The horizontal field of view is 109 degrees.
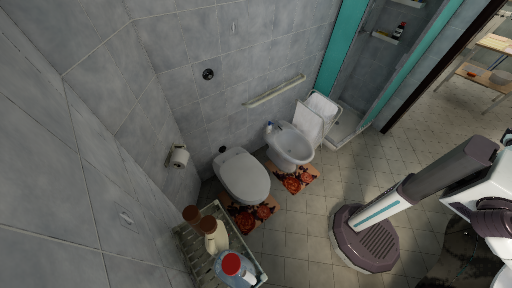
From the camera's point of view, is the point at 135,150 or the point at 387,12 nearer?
the point at 135,150

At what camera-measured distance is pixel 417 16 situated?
1780 millimetres

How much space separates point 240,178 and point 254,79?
826 mm

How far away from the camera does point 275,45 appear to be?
138.0cm

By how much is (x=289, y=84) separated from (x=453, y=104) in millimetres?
3206

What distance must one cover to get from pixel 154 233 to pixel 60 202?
0.361m

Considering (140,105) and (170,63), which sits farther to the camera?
(170,63)

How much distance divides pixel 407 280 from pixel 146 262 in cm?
209.5

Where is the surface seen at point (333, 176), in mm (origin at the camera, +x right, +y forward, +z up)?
(896, 2126, -376)

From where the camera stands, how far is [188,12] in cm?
89.8

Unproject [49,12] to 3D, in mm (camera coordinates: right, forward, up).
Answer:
(-540, 481, 344)

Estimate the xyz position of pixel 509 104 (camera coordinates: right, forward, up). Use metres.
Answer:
(4.311, 3.127, 0.672)

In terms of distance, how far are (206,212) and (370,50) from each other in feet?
8.468

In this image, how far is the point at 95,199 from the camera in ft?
1.083

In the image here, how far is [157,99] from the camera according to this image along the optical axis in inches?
40.36

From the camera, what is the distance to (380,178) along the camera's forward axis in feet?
7.006

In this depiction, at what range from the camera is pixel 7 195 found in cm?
17.8

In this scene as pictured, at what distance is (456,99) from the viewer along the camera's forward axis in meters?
3.152

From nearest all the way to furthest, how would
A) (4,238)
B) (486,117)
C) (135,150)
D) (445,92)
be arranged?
1. (4,238)
2. (135,150)
3. (486,117)
4. (445,92)

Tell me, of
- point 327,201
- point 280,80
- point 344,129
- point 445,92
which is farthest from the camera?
point 445,92

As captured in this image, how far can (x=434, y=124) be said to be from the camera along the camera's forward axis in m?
2.741

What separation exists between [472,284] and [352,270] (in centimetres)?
78.7

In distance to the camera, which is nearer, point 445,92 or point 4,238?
point 4,238
